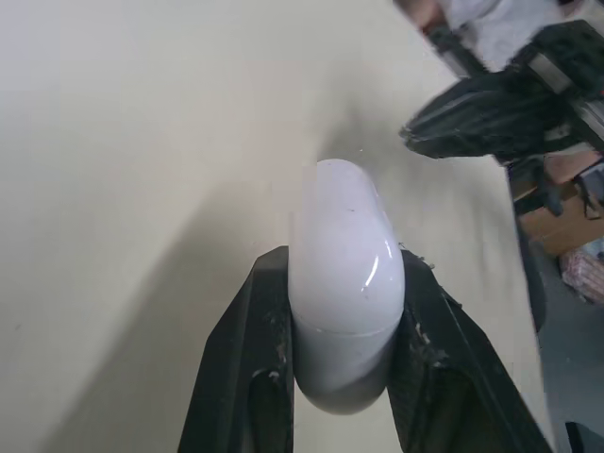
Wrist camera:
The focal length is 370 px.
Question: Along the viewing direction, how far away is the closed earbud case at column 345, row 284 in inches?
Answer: 2.3

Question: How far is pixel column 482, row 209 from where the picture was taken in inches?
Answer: 13.5

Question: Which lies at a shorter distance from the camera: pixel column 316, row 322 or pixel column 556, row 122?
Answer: pixel column 316, row 322

